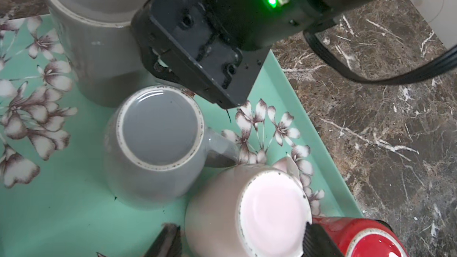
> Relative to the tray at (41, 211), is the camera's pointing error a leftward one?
No
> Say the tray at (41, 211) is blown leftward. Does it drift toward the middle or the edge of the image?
The edge
